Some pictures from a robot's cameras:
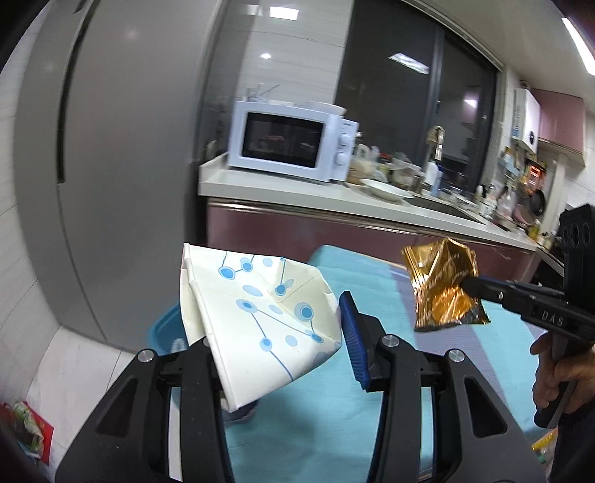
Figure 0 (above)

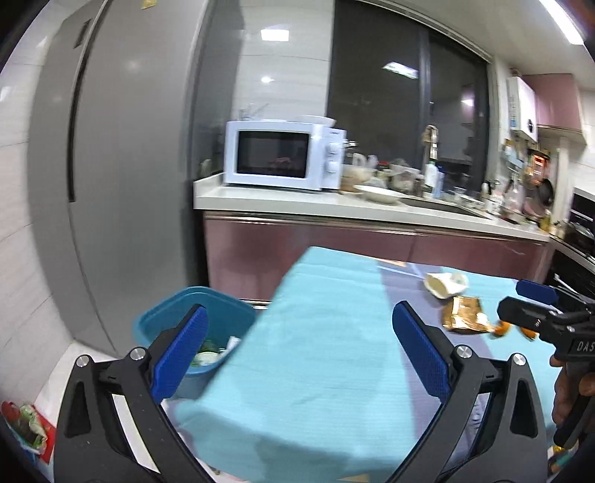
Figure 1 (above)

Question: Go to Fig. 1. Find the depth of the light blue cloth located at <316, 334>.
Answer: Approx. 0.286 meters

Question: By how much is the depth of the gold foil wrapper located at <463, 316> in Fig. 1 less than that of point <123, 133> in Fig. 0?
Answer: 0.141 meters

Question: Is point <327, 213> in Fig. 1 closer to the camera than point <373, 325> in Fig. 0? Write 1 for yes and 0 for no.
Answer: 0

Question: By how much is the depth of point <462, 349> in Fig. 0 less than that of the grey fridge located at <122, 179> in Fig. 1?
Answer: 0.222 meters

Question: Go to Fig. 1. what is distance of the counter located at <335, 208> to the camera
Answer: Approx. 0.684 meters

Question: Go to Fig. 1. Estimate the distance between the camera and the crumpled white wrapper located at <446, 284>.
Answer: Approx. 0.357 meters

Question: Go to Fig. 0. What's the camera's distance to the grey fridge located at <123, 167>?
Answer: Approx. 0.484 meters

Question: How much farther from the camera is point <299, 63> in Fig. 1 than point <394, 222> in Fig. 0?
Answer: 0.205 meters

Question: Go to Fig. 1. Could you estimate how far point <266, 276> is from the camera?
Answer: Approx. 0.750 meters

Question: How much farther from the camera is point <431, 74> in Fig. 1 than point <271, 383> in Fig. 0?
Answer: 1.040 meters

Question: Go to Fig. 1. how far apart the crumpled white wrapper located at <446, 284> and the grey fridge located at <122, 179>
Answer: Approx. 0.857 meters

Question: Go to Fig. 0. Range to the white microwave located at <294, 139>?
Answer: Approx. 0.746 meters

